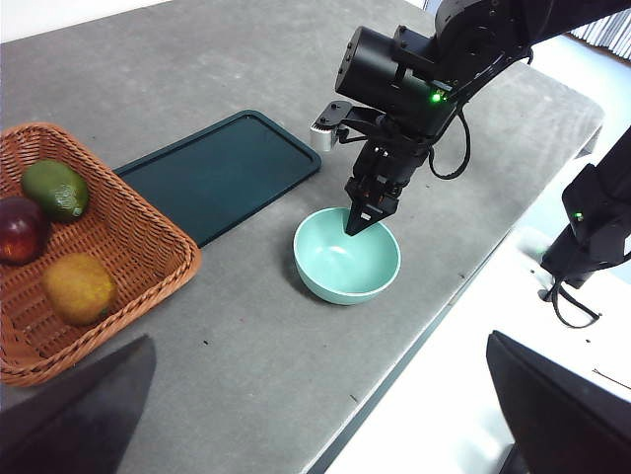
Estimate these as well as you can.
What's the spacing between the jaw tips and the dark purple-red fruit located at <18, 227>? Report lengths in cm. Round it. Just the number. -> 43
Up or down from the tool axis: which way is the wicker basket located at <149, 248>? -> down
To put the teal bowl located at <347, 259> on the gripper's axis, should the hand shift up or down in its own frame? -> down
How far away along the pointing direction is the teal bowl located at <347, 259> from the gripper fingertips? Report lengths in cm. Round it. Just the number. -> 39
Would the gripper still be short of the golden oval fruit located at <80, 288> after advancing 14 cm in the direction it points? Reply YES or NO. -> YES
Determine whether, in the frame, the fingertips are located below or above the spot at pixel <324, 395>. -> above
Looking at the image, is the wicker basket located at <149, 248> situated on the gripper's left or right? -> left
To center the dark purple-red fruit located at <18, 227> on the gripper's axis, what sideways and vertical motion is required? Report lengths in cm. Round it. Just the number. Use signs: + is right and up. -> -29, -7
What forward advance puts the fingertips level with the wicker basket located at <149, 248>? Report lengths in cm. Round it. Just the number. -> 34
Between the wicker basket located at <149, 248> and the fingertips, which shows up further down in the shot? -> the fingertips
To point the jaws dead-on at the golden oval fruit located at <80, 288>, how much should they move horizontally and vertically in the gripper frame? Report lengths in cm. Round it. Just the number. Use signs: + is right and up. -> -22, -12
